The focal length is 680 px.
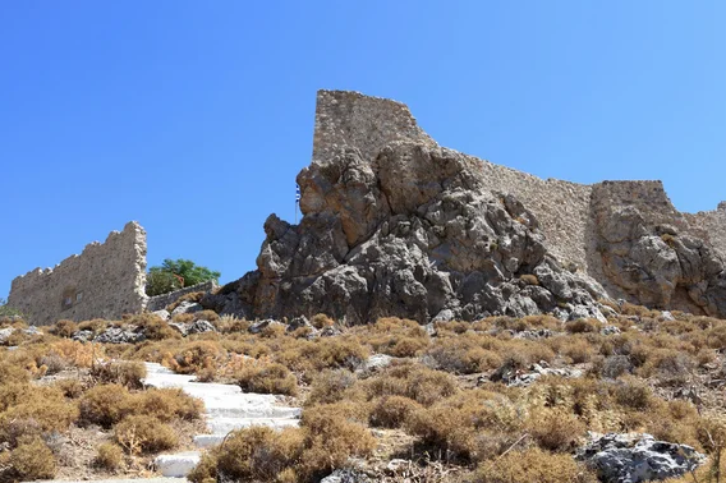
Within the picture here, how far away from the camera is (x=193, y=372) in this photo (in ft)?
42.5

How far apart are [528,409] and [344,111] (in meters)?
21.9

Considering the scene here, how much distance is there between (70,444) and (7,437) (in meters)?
0.69

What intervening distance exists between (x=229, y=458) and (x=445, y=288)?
1716 centimetres

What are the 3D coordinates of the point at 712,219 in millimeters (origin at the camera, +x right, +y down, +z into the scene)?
(17950, -1149, 34757)

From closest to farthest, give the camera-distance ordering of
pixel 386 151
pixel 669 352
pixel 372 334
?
pixel 669 352 → pixel 372 334 → pixel 386 151

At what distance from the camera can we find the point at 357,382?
1094cm

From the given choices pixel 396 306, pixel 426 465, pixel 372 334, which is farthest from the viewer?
pixel 396 306

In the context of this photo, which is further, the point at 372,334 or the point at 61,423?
the point at 372,334

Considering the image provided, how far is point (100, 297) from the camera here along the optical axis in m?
27.9

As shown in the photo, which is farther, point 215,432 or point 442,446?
point 215,432

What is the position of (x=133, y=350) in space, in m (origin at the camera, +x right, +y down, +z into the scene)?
(-5.12, 2.44, 15.06)

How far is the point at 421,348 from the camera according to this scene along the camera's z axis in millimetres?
14877

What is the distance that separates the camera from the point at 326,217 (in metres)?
25.6

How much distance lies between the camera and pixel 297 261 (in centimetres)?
2415

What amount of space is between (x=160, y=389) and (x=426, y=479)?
4776mm

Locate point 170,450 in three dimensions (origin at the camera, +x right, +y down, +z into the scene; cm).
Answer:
(-230, 250, 807)

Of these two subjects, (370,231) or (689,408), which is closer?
(689,408)

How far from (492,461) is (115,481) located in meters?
3.90

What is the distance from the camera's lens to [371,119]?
2841 centimetres

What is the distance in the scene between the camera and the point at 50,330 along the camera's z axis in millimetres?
19505

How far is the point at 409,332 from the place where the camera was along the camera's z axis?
57.0ft

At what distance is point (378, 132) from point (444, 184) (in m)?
3.65
